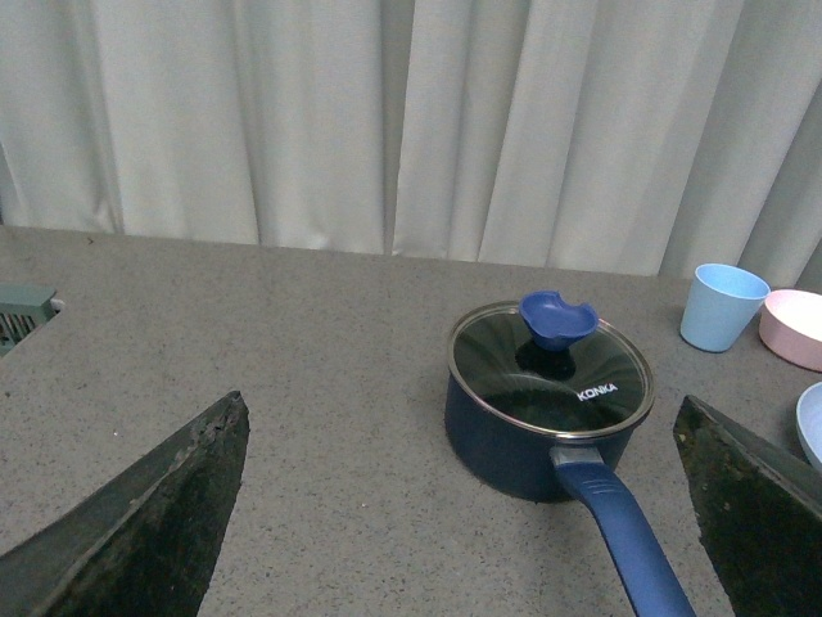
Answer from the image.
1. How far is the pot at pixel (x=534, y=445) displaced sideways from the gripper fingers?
right: 0.079 meters
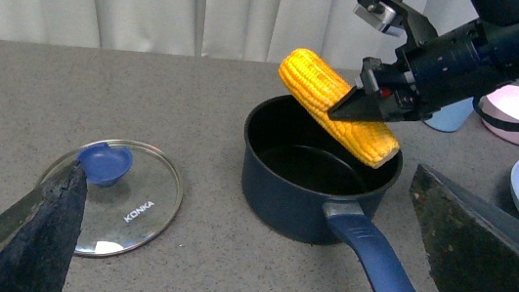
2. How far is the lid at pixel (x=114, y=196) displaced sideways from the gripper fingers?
left: 0.119 meters
